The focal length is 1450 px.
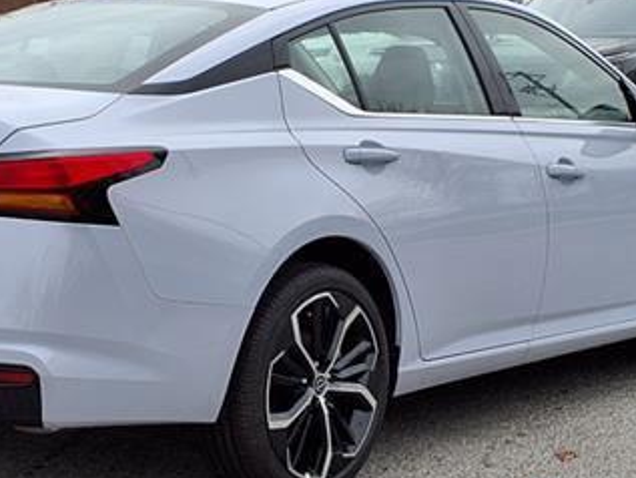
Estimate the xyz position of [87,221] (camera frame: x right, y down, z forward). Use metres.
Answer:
(-0.60, -0.04, 3.76)

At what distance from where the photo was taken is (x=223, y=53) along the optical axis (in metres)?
4.35

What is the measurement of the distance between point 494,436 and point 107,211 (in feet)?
6.73

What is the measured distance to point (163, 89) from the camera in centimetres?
412

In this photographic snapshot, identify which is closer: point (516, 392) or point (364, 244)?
point (364, 244)

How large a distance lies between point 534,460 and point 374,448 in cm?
55

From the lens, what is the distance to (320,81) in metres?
4.59

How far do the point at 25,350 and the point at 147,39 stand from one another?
1239mm

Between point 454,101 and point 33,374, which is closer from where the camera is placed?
point 33,374

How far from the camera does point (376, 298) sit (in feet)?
15.3

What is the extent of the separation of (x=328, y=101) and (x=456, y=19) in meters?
0.94

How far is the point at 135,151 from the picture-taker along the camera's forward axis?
388cm

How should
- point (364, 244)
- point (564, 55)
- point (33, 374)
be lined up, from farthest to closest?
point (564, 55)
point (364, 244)
point (33, 374)

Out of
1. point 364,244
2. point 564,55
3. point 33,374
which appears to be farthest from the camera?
point 564,55

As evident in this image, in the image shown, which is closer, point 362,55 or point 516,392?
point 362,55

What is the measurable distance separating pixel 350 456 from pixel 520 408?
1.37 metres

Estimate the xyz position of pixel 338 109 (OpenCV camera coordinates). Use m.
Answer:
(0.06, -0.41, 4.57)

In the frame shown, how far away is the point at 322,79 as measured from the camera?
460 centimetres

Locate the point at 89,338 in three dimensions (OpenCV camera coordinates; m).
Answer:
(-0.60, 0.26, 3.80)

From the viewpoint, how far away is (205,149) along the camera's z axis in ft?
13.3

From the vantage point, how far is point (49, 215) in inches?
147

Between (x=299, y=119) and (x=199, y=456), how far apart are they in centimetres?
128

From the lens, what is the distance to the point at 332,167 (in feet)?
14.5
